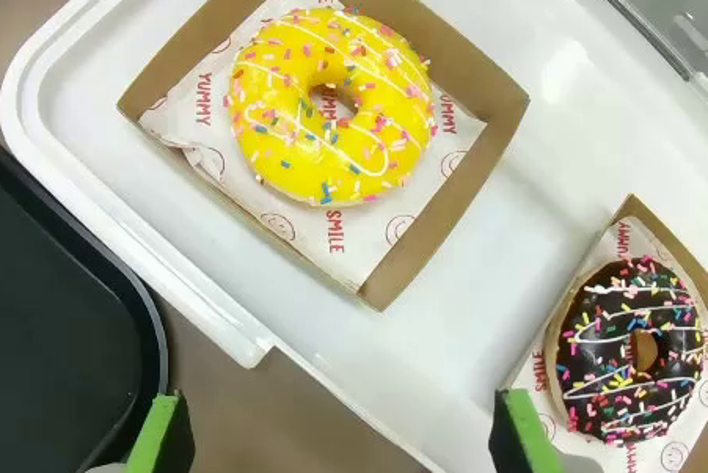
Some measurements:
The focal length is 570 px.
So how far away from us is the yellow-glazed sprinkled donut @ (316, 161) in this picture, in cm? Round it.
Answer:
I'd say 23 cm.
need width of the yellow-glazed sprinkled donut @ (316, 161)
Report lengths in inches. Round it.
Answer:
I'd estimate 3 in.
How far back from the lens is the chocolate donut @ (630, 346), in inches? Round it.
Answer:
Around 9 in.
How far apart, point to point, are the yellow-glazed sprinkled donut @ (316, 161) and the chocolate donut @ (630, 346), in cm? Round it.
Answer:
approx 17 cm
